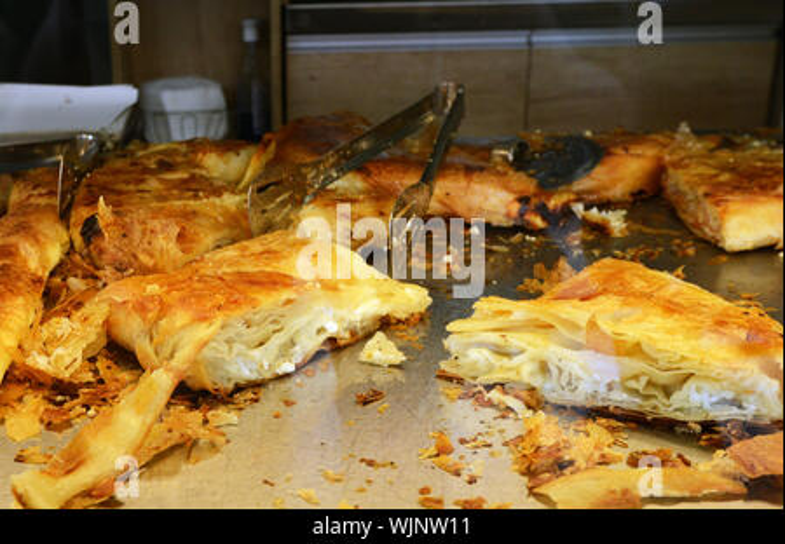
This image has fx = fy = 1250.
depth order the point at [292, 468] vs the point at [511, 103] - farther = the point at [511, 103]
the point at [302, 299] depth value = 1.4 m
farther of the glass bottle in background seen at [252, 86] and the point at [98, 448] = the glass bottle in background seen at [252, 86]
the white object in background seen at [184, 108] depth value = 1.7 m
